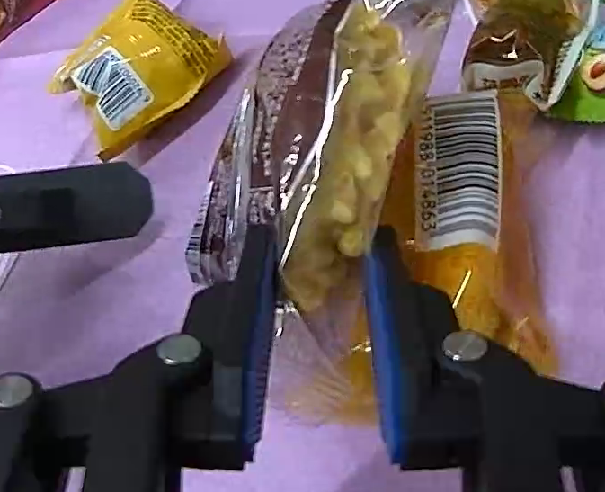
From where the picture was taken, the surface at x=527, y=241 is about 155 millimetres away.
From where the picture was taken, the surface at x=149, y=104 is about 245 millimetres away.
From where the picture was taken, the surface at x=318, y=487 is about 149 millimetres away.
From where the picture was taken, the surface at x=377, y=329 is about 97 millimetres away.
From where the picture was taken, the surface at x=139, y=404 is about 73 millimetres away.
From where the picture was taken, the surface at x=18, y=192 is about 116 millimetres away.
